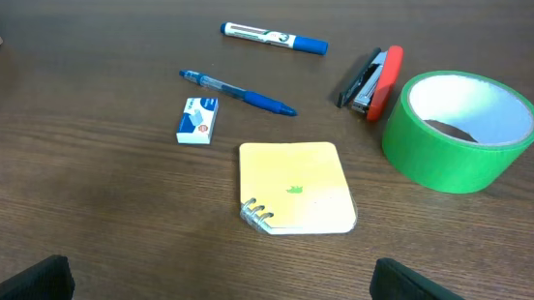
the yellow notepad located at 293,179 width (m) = 0.081
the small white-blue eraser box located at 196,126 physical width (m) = 0.031
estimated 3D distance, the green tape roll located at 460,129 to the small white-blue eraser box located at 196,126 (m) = 0.239
